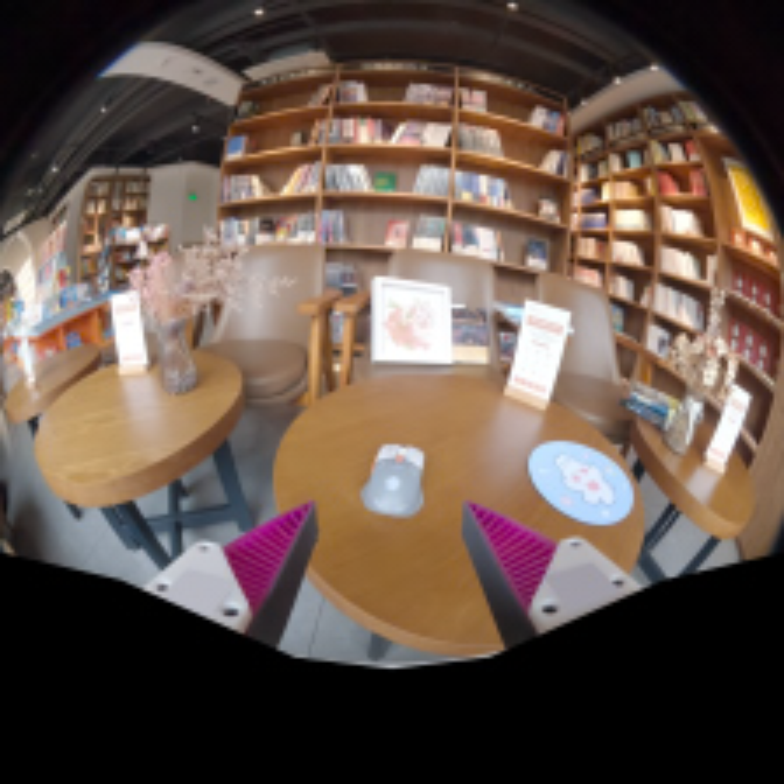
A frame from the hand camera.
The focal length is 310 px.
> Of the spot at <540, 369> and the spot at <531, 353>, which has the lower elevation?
The spot at <540, 369>.
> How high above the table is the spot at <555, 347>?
13.8 cm.
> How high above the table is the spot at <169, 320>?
15.4 cm.
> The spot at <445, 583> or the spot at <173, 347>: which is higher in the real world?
The spot at <173, 347>.
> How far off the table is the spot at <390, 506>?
2.0 cm.
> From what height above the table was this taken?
27.4 cm.
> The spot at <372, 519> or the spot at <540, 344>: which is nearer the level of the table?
The spot at <372, 519>.
